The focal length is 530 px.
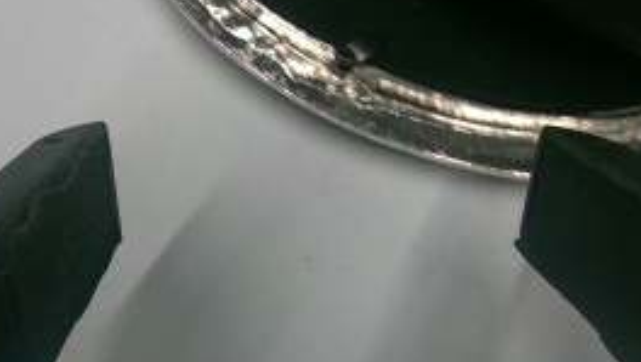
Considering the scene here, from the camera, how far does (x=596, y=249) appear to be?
8.2cm

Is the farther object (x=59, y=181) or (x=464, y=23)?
(x=464, y=23)

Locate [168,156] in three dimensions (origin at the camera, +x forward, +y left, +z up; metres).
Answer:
(0.122, 0.036, 0.006)

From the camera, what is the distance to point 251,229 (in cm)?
11.5

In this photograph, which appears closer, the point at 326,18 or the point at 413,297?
the point at 413,297

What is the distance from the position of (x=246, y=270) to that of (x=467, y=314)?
0.151ft

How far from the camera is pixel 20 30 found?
0.448ft

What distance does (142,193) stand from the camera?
0.12 m

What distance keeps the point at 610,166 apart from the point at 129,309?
0.09 m

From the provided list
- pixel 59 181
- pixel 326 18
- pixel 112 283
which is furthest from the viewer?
pixel 326 18

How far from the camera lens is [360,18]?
5.22 inches

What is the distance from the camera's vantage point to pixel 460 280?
0.369 feet

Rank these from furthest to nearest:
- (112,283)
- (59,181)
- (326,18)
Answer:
(326,18) → (112,283) → (59,181)

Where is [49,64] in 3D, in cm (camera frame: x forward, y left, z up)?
(13.2, 7.0, 3.0)

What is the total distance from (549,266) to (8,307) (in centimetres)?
8.3

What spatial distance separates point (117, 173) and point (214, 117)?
26 millimetres

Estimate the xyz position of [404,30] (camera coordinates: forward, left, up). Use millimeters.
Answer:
(132, -20, 37)

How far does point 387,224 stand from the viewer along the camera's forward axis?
0.12 m

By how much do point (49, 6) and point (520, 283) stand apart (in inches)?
5.47

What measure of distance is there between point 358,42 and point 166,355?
0.08m

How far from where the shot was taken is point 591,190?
0.08 meters

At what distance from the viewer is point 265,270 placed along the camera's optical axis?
0.11 metres

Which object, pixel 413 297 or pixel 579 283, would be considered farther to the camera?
pixel 413 297
